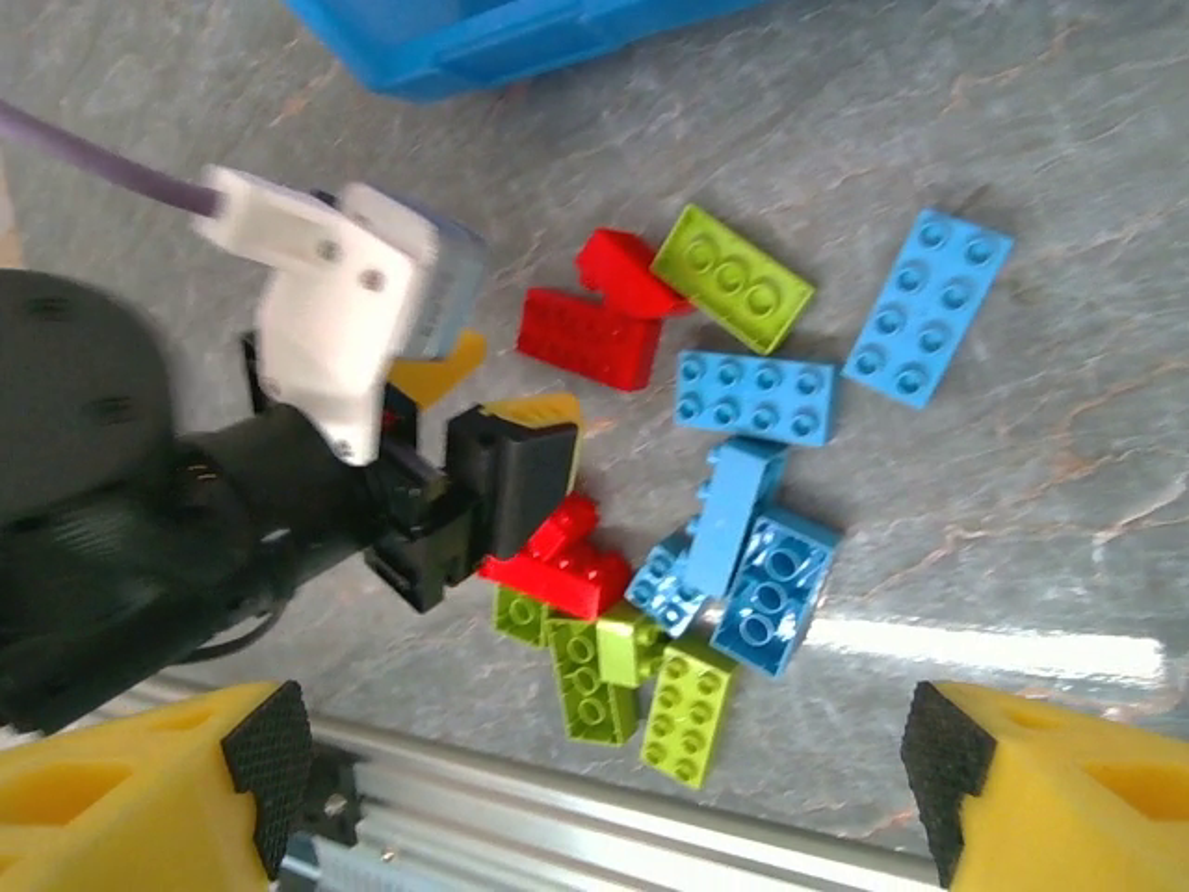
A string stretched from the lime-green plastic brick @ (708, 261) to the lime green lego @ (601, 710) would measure 21.6cm.
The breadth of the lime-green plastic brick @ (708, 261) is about 3.2cm.
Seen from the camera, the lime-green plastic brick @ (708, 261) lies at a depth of 30.1cm.
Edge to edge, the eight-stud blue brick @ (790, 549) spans 3.3cm.
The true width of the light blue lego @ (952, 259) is 3.1cm.
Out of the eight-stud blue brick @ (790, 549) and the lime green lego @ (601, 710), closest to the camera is the eight-stud blue brick.
